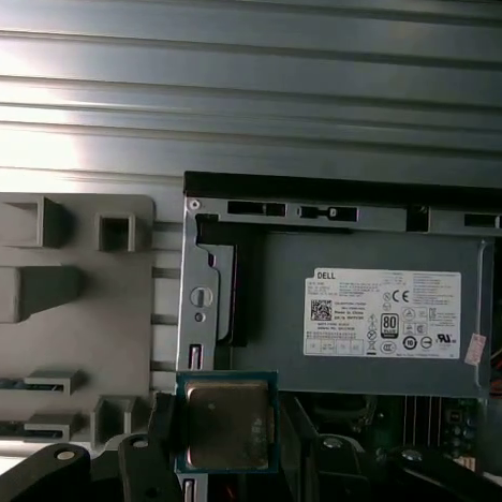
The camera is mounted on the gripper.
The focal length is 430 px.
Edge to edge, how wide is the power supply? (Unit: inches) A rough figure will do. 3 in.
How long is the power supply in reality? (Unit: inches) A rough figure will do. 5 in.
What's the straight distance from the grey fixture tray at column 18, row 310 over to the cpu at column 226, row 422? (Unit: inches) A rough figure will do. 5 in.
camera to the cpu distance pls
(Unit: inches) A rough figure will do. 6 in.
